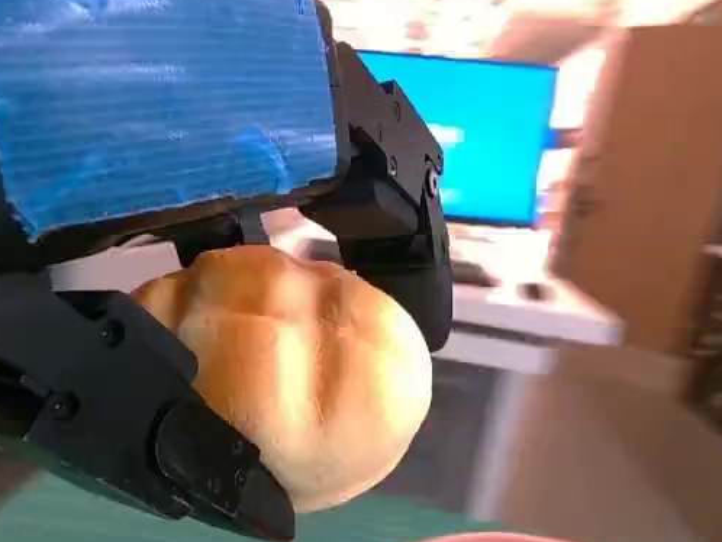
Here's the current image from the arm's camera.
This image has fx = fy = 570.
Prompt: Which is further into the scene, the spot at pixel (x=150, y=194) or the spot at pixel (x=613, y=367)?
Response: the spot at pixel (x=613, y=367)

Prompt: What is the distance between the camera and the spot at pixel (x=600, y=538)?
Response: 1.66 m

Prompt: what is distance of the spot at pixel (x=621, y=358) to the camera
Response: 3.60 m

Prompt: How far does the spot at pixel (x=611, y=161) lie from the point of view of this shot?
Response: 3.81 m

Prompt: In three-dimensional space, how far apart are the spot at pixel (x=600, y=538) and the spot at pixel (x=613, y=367)?
Response: 1.92 m

Prompt: How far off is the spot at pixel (x=150, y=194) from the spot at pixel (x=563, y=470)?
Response: 2.21 m

Prompt: Is the distance from the camera to the spot at pixel (x=563, y=470) smaller than the distance from the camera to the spot at pixel (x=84, y=496)? Write 1 for yes and 0 for no.
Response: 0

